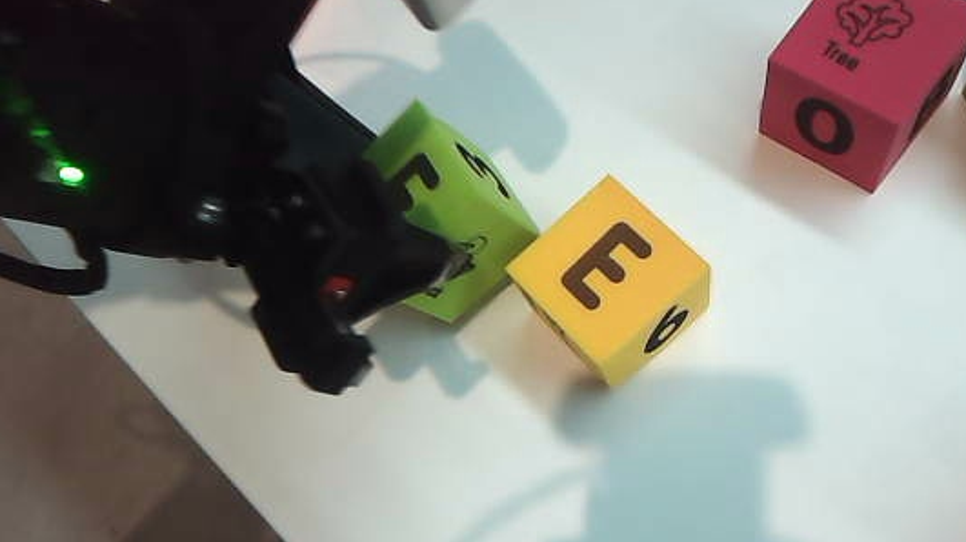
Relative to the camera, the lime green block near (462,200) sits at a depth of 28.2 cm.
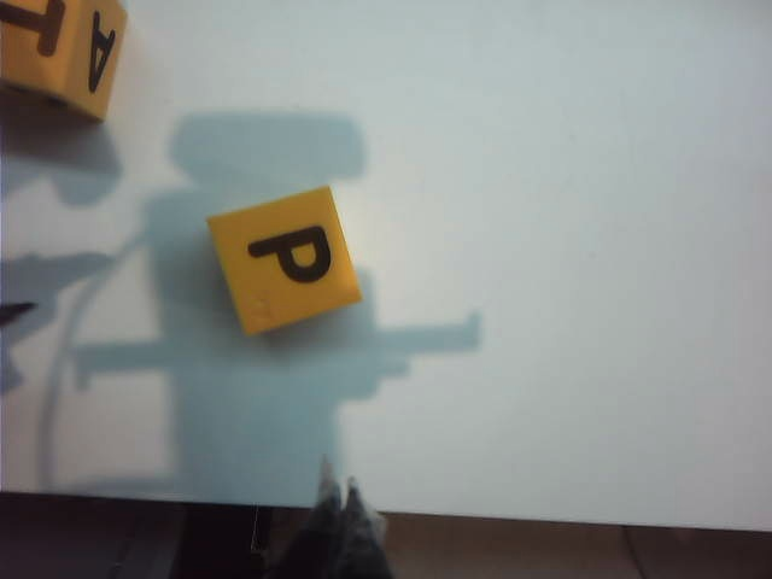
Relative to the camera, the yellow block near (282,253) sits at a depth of 22.2 cm.
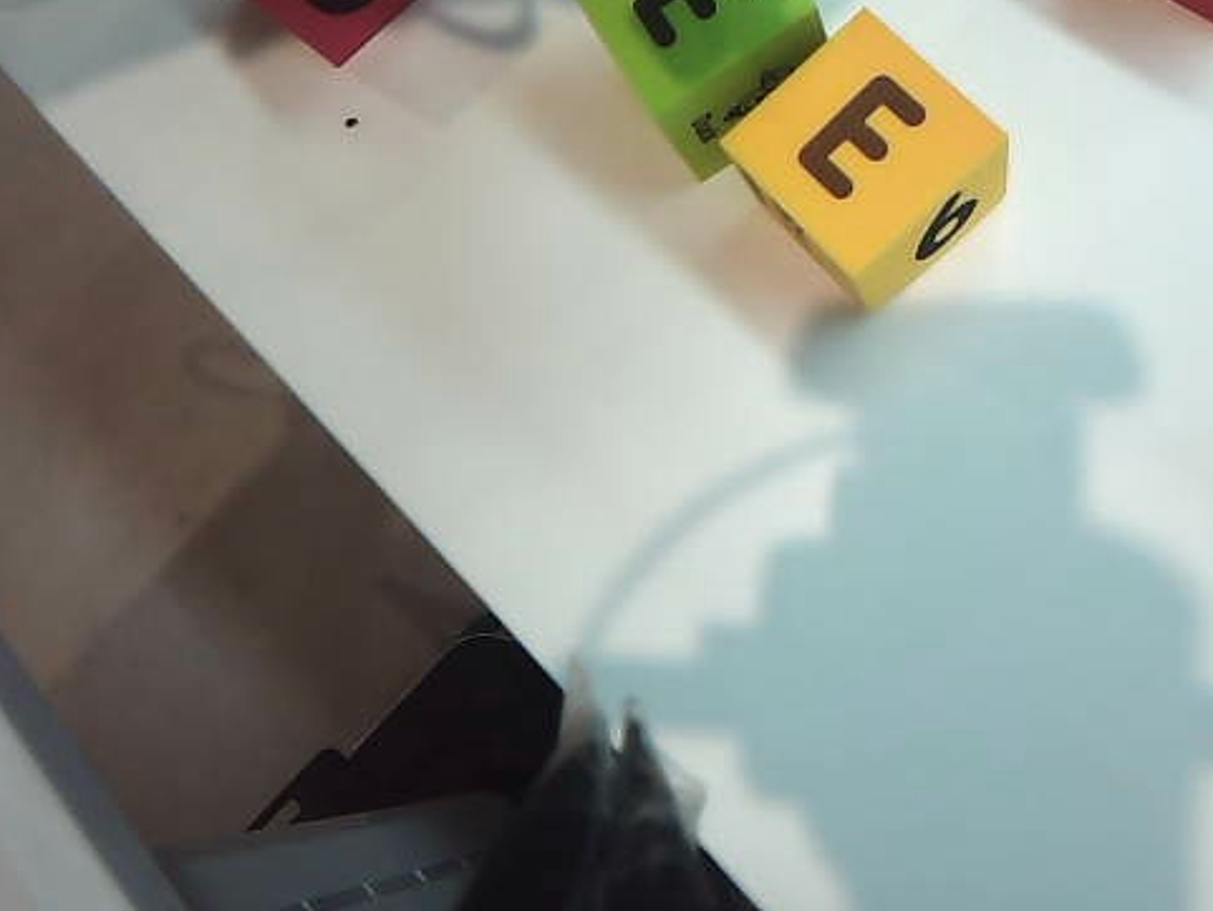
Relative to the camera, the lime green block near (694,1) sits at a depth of 29.6 cm.
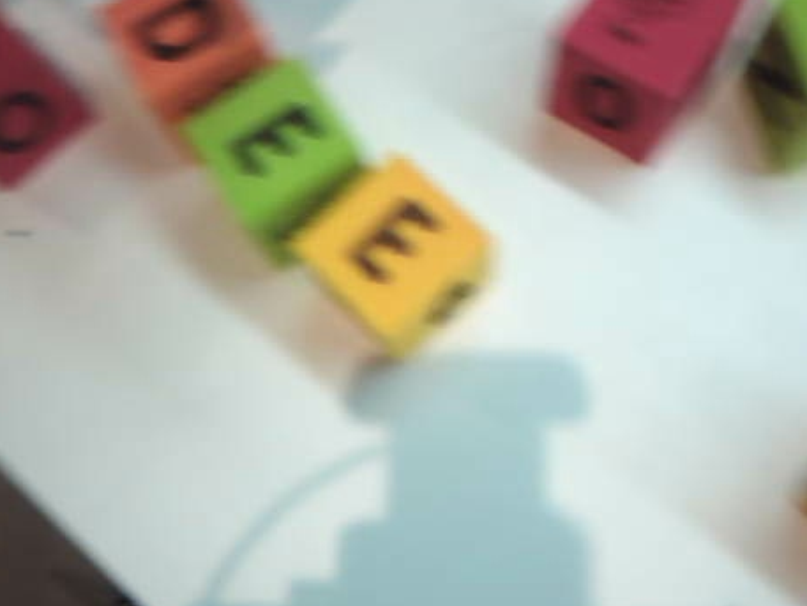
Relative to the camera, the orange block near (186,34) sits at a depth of 30.1 cm.
